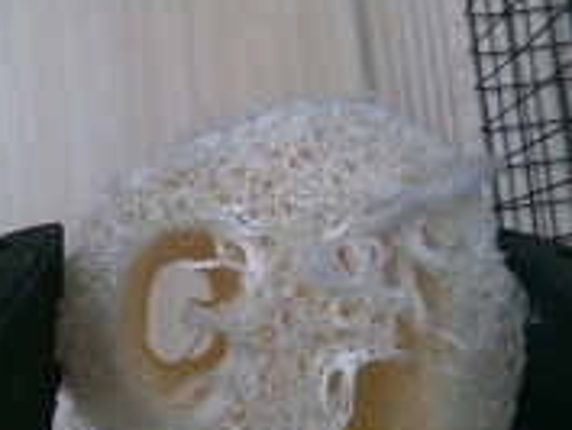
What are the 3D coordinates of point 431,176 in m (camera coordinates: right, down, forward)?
(0.018, -0.005, 0.089)

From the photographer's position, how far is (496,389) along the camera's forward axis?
0.297 feet

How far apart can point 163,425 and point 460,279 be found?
0.133 feet

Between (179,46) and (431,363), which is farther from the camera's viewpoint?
(179,46)

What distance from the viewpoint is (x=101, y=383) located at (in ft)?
0.287

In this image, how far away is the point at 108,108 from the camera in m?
0.235

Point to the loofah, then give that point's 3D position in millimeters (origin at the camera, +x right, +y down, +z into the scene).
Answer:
(289, 324), at (0, 13, 83)

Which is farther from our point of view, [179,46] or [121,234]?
[179,46]

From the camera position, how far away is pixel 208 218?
84 millimetres

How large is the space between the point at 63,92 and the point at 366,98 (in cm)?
10.3

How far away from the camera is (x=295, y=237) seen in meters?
0.084

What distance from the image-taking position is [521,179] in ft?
0.789

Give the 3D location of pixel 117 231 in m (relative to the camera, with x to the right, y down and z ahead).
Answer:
(-0.021, 0.002, 0.086)

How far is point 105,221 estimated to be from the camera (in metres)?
0.087

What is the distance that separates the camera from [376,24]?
24.4 cm

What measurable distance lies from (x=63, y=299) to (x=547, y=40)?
0.679 ft

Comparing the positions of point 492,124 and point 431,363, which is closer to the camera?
point 431,363

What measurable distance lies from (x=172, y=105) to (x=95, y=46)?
0.034 m
